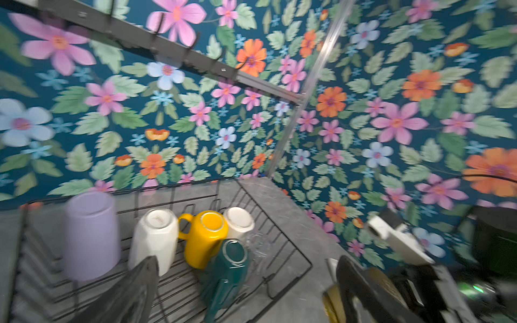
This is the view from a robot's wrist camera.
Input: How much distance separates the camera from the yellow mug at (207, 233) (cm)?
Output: ~36.5 cm.
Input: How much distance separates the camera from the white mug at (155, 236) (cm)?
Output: ~31.4 cm.
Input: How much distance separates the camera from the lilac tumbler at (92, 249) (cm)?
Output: ~29.8 cm.
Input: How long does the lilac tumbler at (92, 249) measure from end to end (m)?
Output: ~0.146 m.
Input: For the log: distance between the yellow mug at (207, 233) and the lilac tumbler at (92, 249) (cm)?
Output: ~18.8 cm.
